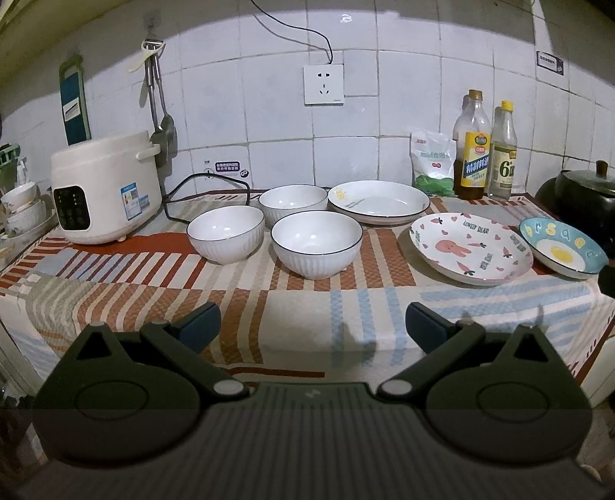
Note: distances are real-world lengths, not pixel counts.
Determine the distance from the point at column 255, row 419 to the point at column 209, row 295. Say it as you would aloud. Thirty-three centimetres
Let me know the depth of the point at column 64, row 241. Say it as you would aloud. Fifty centimetres
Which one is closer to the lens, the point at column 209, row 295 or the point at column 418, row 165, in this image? The point at column 209, row 295
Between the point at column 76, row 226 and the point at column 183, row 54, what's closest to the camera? The point at column 76, row 226
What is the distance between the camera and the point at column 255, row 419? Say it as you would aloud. Five centimetres
